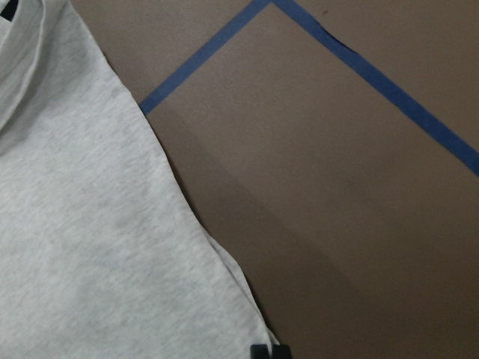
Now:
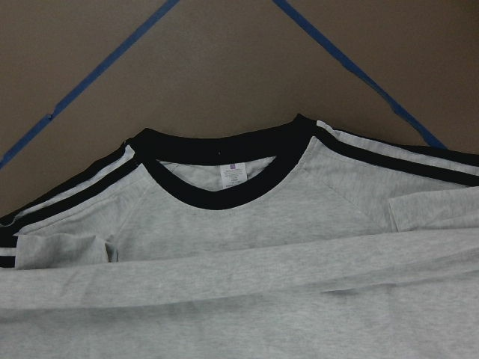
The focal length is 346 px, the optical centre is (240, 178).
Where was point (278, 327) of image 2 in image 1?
out of view
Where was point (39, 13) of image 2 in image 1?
out of view
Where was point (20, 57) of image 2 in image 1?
out of view
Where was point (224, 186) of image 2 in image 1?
out of view
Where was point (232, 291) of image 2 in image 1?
out of view
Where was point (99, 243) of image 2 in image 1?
out of view
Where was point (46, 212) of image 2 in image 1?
out of view
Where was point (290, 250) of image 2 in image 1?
out of view
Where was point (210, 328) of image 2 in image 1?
out of view
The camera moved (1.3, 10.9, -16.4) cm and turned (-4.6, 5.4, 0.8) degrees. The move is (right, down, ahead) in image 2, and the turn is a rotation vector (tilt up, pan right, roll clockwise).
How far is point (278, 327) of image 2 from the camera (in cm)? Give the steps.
Match in image 1: out of view, so can't triangulate
Depth by eye ≈ 32.7 cm
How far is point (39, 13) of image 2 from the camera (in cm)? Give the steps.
Match in image 1: out of view, so can't triangulate
Depth by eye ≈ 39.6 cm
